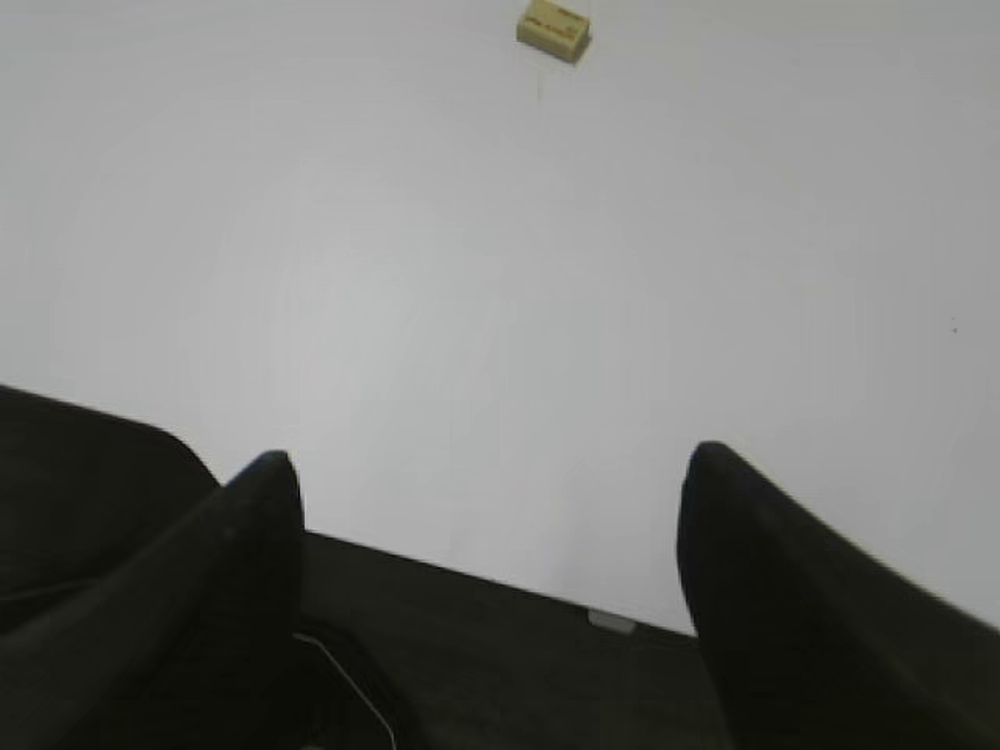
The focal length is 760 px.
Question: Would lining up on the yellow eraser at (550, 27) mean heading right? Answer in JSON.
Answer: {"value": true}

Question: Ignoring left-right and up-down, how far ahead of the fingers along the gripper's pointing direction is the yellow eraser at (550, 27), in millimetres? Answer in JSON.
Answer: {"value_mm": 309}

